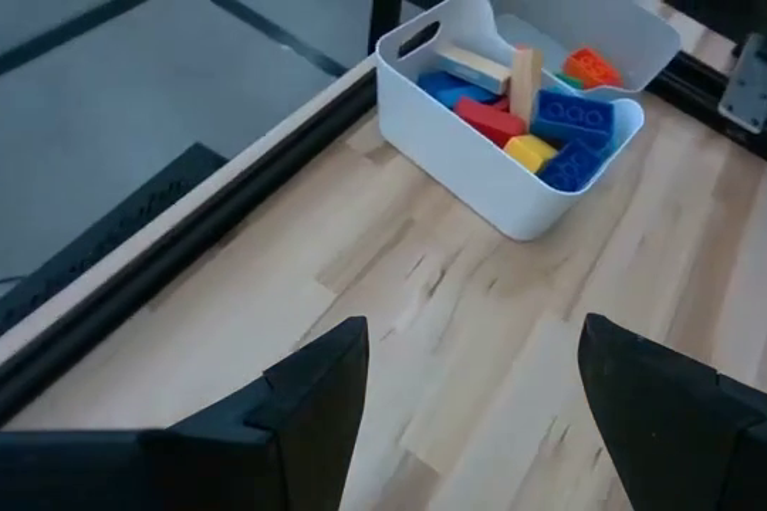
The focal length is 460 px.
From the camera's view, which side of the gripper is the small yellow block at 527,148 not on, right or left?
left
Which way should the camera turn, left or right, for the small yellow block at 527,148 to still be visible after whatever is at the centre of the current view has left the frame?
right
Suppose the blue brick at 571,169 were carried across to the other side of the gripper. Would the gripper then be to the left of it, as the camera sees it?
no
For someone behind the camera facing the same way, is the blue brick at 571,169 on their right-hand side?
yes
